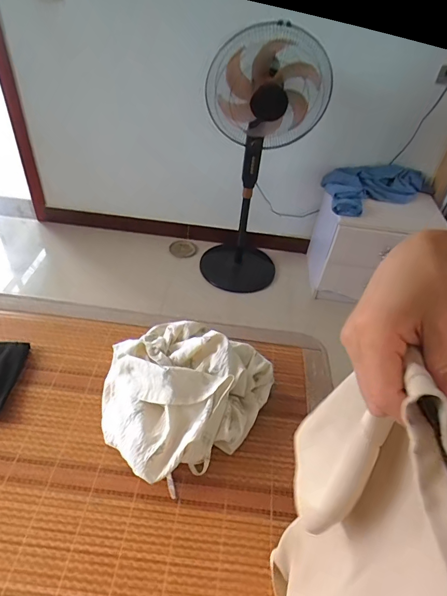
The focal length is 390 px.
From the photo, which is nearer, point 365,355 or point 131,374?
point 365,355

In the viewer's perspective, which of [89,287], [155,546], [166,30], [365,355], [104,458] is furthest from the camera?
[89,287]

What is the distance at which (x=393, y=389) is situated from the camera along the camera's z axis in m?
0.210

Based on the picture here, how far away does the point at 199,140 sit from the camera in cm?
149.2

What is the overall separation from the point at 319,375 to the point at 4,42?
181.6 cm

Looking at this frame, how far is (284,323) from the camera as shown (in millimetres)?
1917

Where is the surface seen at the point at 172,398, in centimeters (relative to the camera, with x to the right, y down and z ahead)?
(-9.7, 19.1, 74.4)

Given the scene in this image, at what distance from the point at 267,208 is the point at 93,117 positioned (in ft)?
2.799

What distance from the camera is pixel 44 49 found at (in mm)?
1608

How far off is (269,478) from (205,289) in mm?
1301

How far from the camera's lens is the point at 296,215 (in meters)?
1.846

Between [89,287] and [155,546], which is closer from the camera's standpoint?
[155,546]

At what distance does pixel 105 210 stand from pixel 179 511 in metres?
1.661

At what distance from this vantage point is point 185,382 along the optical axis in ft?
2.529

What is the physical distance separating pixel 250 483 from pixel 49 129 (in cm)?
179.9

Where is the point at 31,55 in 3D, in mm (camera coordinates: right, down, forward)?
(-797, -1011, 1630)

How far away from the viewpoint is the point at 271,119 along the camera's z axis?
1.323 m

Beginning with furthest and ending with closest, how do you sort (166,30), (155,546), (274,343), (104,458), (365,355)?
(166,30) > (274,343) > (104,458) > (155,546) > (365,355)

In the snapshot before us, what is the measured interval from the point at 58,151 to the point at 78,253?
1.625 feet

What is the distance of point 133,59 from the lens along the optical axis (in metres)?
1.430

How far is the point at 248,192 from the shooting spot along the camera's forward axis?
169.0cm

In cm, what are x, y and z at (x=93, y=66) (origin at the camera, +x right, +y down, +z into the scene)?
(-50.7, -90.4, 152.9)

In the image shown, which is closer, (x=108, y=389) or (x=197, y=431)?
(x=197, y=431)
